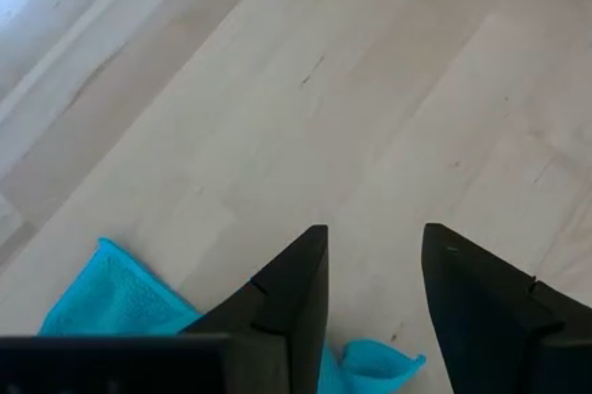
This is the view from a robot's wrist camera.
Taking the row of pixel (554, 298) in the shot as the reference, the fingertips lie above it.
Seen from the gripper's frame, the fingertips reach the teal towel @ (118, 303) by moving 12.7 centimetres left, 9.4 centimetres down and 10.5 centimetres forward.
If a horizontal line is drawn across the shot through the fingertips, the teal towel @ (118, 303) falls below it.
